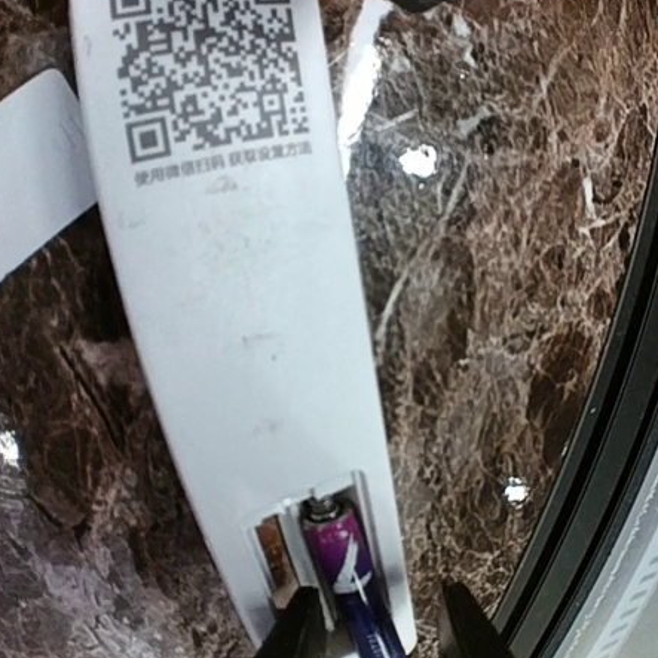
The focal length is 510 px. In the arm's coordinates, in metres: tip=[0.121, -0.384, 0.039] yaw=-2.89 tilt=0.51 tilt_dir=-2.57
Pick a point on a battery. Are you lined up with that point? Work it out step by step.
Battery: pixel (331, 526)
Where the gripper would land: (382, 606)
Error right in the picture ≈ -0.009 m
Error up in the picture ≈ 0.023 m
Picture right, in the arm's axes = (cos(yaw), sin(yaw)) = (cos(-2.89), sin(-2.89)) = (-0.969, -0.249)
Picture up, in the arm's axes = (-sin(yaw), cos(yaw)) = (0.249, -0.969)
Move = error right · picture right + error up · picture up = -0.009 · (-0.969, -0.249) + 0.023 · (0.249, -0.969) = (0.014, -0.020) m
New position = tip + move = (0.121, -0.384) + (0.014, -0.020) = (0.135, -0.404) m
Distance to move = √(0.014² + (-0.020)²) = 0.024 m
Lined up (within 0.02 m)? 0.024 ≥ 0.02, so no
